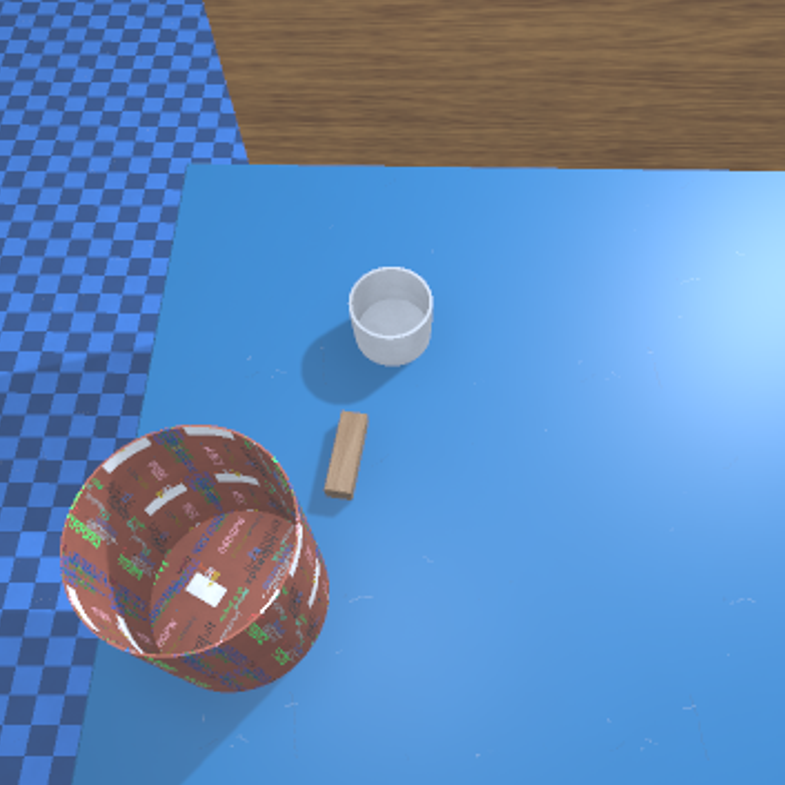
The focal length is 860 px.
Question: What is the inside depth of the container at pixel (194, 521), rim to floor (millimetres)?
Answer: ~167 mm

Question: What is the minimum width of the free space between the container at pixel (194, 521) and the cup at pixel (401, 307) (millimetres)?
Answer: ~148 mm

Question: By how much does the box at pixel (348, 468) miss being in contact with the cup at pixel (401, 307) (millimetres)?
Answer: ~53 mm

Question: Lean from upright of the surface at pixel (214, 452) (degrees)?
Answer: ~0 deg

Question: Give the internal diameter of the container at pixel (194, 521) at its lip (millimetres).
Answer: ~130 mm

